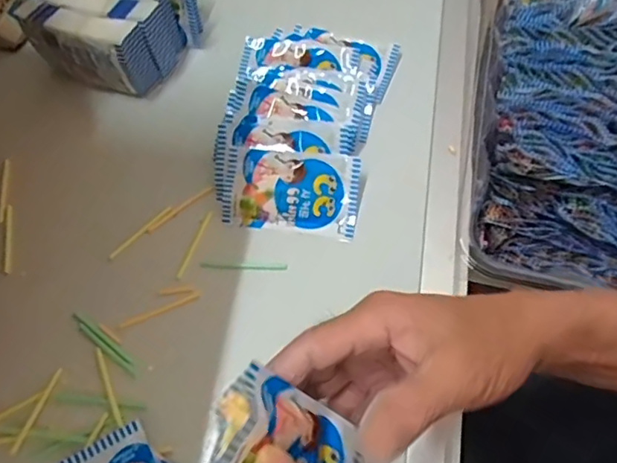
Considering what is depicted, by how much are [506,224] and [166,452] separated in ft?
1.12

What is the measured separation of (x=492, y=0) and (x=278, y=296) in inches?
14.50

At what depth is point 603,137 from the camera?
0.52 meters

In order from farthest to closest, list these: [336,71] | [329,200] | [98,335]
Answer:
[336,71]
[329,200]
[98,335]

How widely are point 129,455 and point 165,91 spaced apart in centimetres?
32.3

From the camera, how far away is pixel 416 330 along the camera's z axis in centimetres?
26.8

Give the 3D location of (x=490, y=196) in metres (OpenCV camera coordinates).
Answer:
(0.166, -0.032, 0.508)

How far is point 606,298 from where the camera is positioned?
298mm

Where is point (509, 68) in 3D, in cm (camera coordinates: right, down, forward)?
(19.8, -16.1, 54.8)

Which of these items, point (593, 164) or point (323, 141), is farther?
point (593, 164)

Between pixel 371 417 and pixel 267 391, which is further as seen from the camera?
pixel 267 391

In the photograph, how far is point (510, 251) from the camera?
1.621 ft

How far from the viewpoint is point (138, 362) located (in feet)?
1.26

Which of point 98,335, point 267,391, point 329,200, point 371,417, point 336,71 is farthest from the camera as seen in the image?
point 336,71

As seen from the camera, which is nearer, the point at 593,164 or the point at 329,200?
the point at 329,200

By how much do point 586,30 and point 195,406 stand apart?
0.51 m

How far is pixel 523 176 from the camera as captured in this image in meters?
0.52

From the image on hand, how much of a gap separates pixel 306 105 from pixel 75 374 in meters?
0.26

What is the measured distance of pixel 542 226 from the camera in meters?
0.50

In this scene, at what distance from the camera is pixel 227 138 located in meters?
0.44

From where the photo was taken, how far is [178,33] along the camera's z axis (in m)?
0.51

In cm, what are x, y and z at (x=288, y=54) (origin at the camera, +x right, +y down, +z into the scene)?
(-1.8, -15.8, 49.7)

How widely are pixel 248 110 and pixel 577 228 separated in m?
0.31
